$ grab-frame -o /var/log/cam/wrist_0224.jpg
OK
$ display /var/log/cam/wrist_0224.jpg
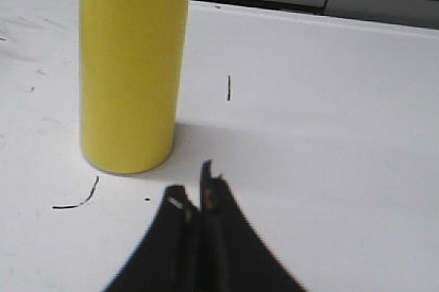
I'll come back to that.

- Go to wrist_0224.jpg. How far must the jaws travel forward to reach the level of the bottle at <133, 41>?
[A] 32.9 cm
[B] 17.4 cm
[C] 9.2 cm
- [B] 17.4 cm
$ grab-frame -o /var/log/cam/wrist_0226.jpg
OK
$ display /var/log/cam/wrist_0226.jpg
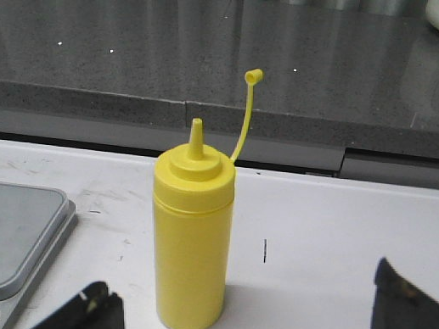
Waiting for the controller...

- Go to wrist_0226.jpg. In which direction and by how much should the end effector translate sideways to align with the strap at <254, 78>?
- Right 0.8 cm
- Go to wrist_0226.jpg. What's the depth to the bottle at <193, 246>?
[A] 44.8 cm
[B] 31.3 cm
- [B] 31.3 cm
